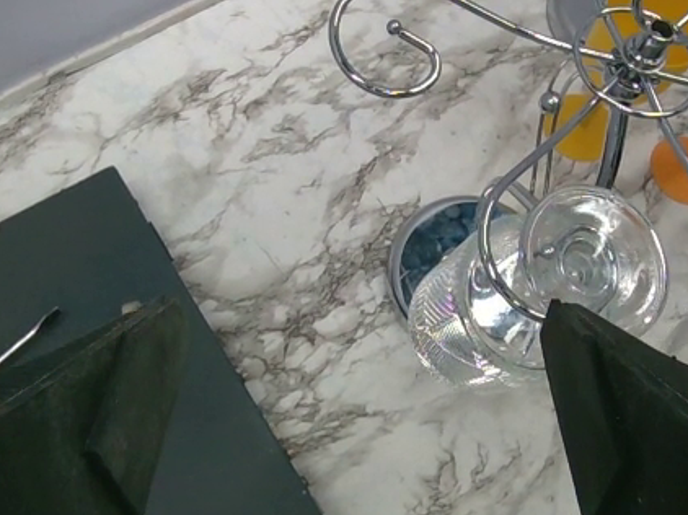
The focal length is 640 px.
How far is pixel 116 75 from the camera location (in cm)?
61.4

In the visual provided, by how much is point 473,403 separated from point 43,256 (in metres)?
0.360

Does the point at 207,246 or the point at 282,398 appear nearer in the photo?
the point at 282,398

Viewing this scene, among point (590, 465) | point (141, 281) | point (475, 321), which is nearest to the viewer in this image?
point (590, 465)

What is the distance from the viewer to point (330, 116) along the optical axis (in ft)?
1.995

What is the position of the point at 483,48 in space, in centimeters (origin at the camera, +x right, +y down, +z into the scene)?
(14.3, -21.5, 64.1)

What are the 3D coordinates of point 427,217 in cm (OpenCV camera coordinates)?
(7.4, -3.5, 55.9)

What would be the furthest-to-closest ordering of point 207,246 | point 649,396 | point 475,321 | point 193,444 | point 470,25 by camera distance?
point 470,25 > point 207,246 > point 193,444 > point 475,321 > point 649,396

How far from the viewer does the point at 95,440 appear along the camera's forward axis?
112 mm

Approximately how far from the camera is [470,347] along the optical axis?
263 millimetres

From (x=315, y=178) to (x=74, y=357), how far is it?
48.7cm

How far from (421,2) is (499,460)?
45.7cm

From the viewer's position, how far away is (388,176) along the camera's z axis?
59.0 centimetres

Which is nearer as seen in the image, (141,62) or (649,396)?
(649,396)

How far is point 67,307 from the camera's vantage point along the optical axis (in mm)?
496

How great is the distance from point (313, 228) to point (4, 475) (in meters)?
0.487

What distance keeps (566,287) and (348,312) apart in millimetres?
350

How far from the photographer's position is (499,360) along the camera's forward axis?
246mm

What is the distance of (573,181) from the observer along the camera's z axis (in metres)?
0.596

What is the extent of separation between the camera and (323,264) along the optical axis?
0.561 meters

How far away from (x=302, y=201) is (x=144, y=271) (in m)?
0.151

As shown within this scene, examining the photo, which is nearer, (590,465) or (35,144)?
(590,465)

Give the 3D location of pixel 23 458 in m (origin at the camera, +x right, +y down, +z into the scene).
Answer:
(-0.044, 0.028, 0.091)
